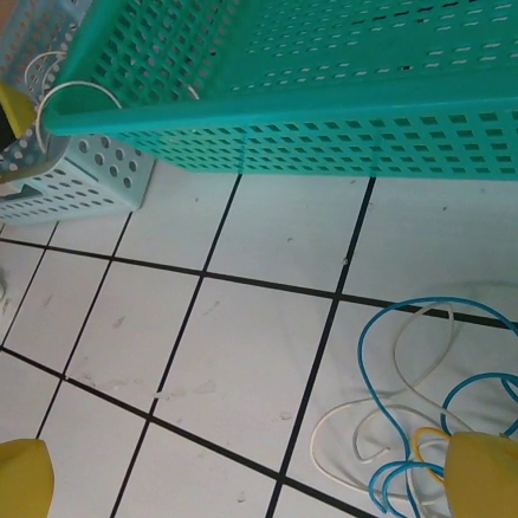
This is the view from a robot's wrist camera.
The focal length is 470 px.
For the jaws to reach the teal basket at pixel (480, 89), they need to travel 0.07 m to the right, 0.06 m up and 0.08 m forward.
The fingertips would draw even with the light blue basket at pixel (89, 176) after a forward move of 0.26 m.
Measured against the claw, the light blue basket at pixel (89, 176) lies left.
